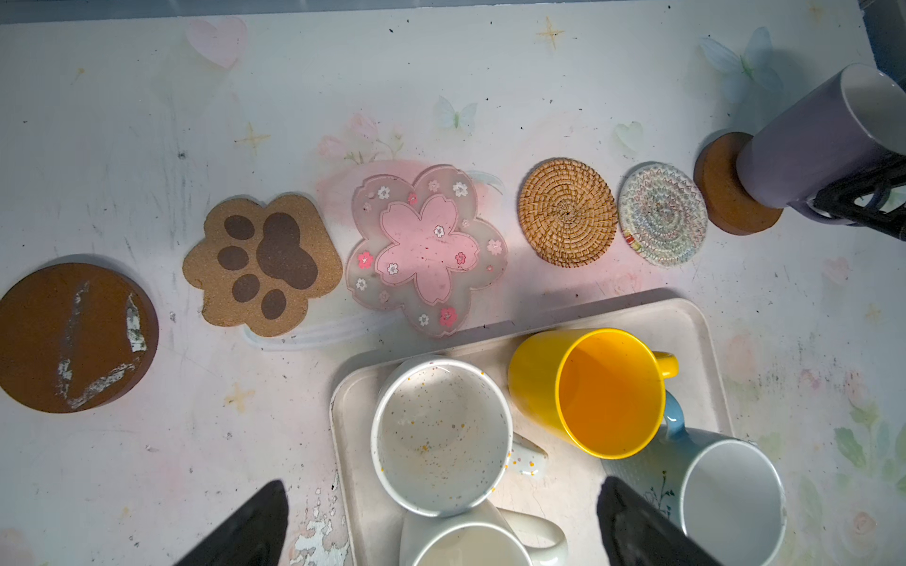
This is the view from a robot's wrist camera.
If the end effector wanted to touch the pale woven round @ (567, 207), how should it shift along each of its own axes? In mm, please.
128mm to the right; 20mm up; 269mm forward
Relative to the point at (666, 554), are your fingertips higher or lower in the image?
higher
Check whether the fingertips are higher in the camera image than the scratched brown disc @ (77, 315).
no
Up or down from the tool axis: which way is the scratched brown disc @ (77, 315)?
down
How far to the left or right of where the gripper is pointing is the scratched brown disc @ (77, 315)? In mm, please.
286mm to the left
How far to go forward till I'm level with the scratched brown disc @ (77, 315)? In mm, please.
154mm
